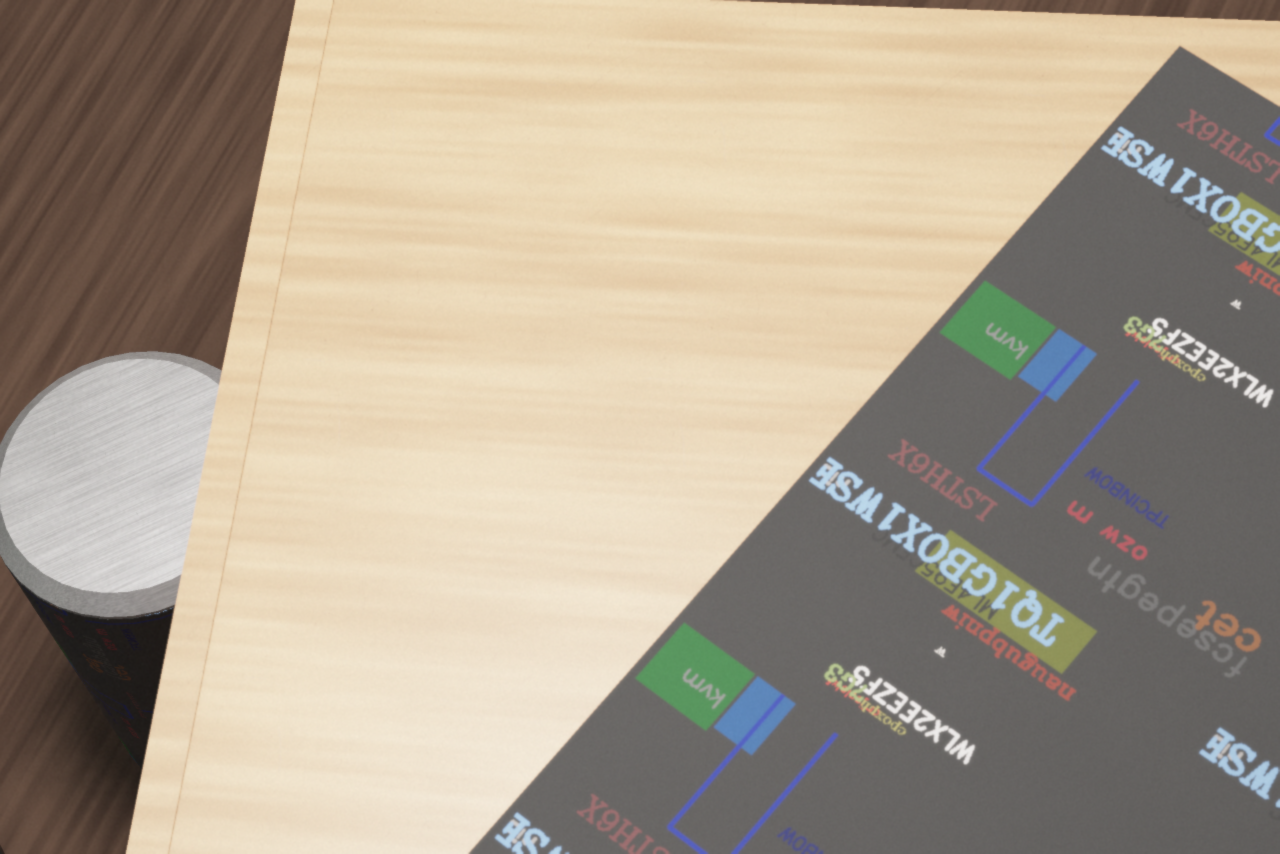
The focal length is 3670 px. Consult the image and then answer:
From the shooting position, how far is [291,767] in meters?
0.602

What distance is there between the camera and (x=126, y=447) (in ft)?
2.683

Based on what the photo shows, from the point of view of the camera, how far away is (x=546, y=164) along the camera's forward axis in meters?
0.648

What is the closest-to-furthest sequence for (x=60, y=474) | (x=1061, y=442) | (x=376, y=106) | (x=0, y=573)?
(x=1061, y=442), (x=376, y=106), (x=60, y=474), (x=0, y=573)

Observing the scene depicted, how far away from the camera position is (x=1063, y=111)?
640 millimetres

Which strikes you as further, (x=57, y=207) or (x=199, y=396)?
(x=57, y=207)

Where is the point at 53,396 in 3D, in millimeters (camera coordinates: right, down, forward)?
(-132, -7, 826)

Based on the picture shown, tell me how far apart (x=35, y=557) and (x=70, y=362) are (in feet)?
0.563

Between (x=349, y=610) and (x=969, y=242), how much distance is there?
0.123 m

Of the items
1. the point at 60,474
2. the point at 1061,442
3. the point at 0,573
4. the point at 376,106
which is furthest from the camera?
the point at 0,573

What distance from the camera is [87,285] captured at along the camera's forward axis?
0.983 meters

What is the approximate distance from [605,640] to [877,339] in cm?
7.1

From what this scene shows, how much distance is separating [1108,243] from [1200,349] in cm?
2.5

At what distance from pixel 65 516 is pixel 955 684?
0.292 meters

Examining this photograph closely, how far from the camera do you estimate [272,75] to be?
1.006m

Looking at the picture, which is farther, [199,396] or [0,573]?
[0,573]

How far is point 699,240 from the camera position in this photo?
2.091 ft

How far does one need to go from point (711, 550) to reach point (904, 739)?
0.173ft

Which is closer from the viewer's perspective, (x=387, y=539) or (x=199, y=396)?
(x=387, y=539)

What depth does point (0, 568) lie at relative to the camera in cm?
94.7

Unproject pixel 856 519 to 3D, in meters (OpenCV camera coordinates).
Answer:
(0.035, 0.015, 0.596)

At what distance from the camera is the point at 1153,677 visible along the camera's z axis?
22.71 inches

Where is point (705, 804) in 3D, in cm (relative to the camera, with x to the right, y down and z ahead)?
(1.0, 5.9, 57.7)
